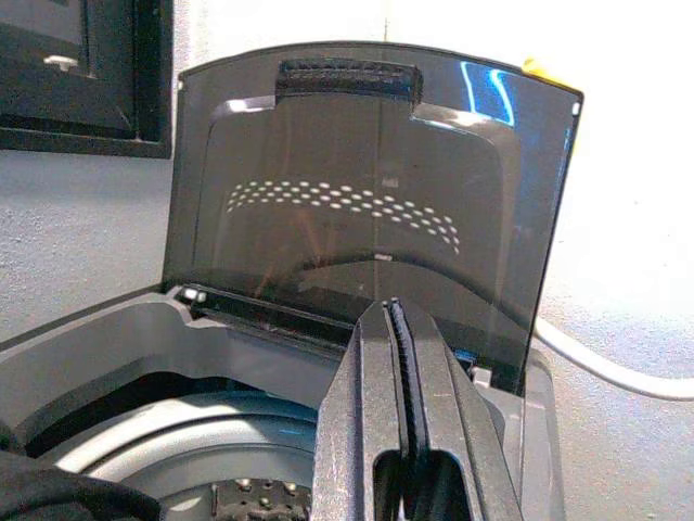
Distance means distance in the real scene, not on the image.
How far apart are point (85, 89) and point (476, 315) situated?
23.15 inches

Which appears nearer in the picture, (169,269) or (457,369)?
(457,369)

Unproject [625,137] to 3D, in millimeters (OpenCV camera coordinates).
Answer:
(321, -132, 498)

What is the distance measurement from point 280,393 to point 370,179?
259mm

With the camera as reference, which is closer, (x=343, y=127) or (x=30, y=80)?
(x=343, y=127)

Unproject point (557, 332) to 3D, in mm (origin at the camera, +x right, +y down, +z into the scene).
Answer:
(192, 73, 394)

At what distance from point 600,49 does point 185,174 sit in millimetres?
501

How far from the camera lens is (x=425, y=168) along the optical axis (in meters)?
0.404

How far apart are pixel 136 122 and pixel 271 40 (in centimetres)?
23.9

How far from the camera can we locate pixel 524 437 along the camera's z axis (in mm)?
312

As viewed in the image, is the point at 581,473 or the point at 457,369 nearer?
the point at 457,369

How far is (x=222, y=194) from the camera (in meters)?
0.505

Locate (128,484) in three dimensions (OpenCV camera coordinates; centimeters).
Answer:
(-23.5, 25.1, 46.7)

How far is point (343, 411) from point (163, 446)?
508mm

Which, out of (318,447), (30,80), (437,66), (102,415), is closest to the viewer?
(318,447)

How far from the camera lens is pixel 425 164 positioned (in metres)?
0.403

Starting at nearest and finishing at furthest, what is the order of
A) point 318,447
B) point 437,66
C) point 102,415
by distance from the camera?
1. point 318,447
2. point 437,66
3. point 102,415

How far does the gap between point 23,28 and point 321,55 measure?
403 mm

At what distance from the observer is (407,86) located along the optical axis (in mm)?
393

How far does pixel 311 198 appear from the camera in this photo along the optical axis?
0.461 meters

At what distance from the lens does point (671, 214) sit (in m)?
0.492

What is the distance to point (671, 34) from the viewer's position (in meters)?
0.468

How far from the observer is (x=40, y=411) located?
40.3cm
